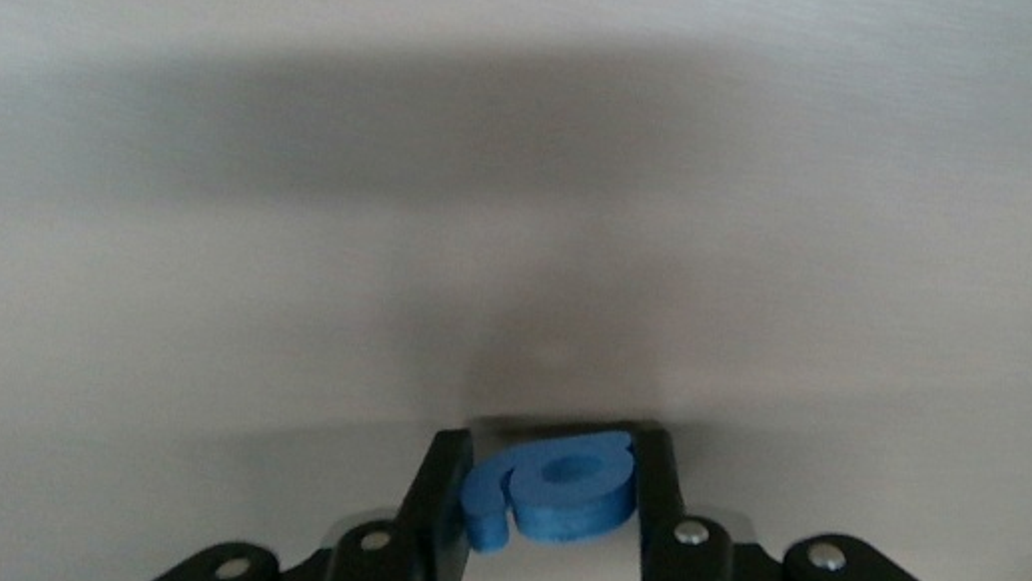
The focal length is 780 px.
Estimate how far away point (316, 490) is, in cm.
15.9
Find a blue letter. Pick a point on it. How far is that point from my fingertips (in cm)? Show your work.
Where the fingertips would meet: pixel (552, 468), depth: about 16.4 cm
Blue letter: pixel (549, 490), depth: about 13.3 cm
Forward = object depth - fingertip depth = 13.3 - 16.4 = -3.1 cm
Right of the fingertips: about 0.1 cm
Down from the fingertips: about -0.7 cm
Straight-line distance = sqrt(forward^2 + right^2 + down^2) = sqrt((-3.1)^2 + 0.1^2 + (-0.7)^2) = 3.2 cm
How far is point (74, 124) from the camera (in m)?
0.149
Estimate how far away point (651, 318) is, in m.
0.151
